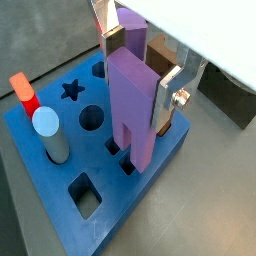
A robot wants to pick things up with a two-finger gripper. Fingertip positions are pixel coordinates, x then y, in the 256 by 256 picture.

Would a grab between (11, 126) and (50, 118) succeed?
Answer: No

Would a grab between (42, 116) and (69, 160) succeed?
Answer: Yes

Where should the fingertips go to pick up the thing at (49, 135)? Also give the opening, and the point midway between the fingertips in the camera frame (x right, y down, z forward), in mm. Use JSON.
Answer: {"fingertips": [[36, 151], [69, 126]], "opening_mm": 51, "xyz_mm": [-101, 10, 222]}

